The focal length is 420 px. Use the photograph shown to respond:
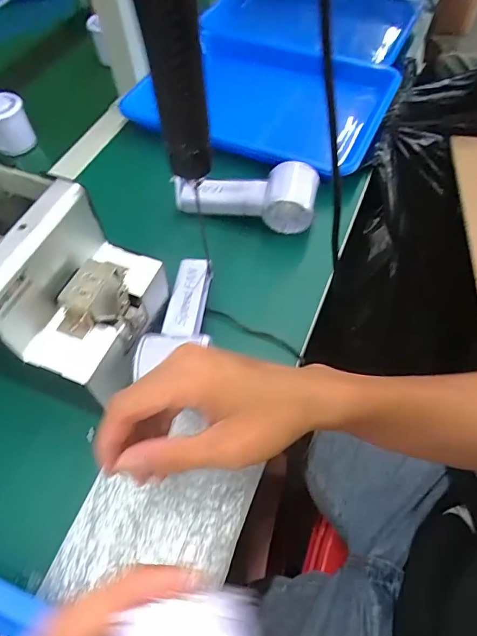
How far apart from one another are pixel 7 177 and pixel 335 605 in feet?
1.741

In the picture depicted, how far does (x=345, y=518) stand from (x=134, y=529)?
1.017ft

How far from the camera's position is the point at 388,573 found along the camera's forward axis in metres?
0.436

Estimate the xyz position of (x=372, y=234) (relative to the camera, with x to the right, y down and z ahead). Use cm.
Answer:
(18.9, -11.8, 59.6)

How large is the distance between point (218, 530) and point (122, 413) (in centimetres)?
14.4

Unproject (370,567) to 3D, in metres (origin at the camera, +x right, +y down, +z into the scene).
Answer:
(0.140, 0.263, 0.444)

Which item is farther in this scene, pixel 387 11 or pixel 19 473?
pixel 387 11

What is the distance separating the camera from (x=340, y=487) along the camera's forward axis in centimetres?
54.4

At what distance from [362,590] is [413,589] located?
0.052 meters

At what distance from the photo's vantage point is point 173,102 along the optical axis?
0.896 ft

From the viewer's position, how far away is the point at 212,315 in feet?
1.380

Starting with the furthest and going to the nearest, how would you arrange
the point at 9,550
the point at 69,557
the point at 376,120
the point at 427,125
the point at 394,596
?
the point at 427,125 → the point at 376,120 → the point at 394,596 → the point at 9,550 → the point at 69,557

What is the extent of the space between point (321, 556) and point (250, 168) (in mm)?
540

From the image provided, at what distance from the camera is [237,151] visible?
561 mm

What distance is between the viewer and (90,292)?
31.9 centimetres

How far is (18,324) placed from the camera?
329 millimetres

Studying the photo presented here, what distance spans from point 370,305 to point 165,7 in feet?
1.708

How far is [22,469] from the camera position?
0.386 metres

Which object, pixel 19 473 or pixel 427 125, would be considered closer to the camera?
pixel 19 473

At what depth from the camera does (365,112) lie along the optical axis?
2.336 ft

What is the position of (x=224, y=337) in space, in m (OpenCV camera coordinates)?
(-0.014, 0.020, 0.419)

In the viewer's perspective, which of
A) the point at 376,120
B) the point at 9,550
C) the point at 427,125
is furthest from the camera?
the point at 427,125
